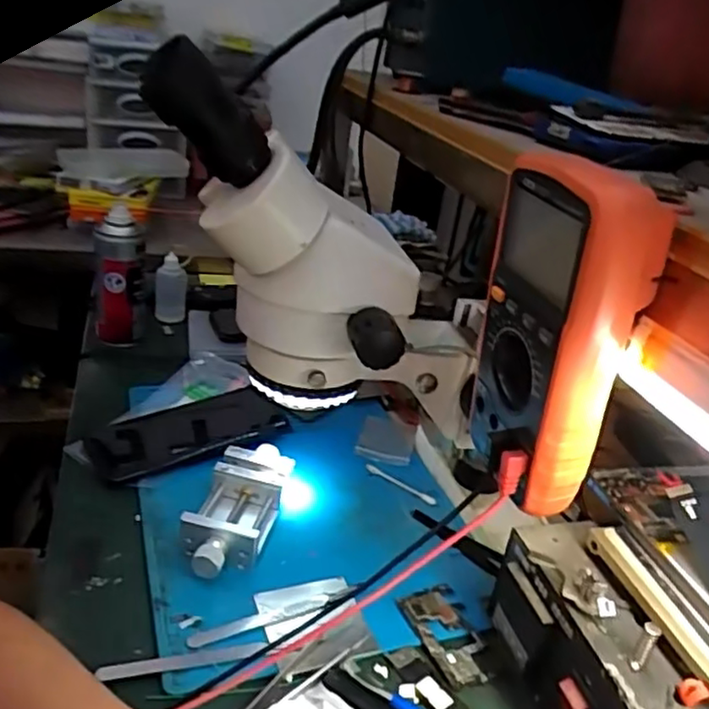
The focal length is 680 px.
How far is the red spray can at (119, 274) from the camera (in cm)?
71.5
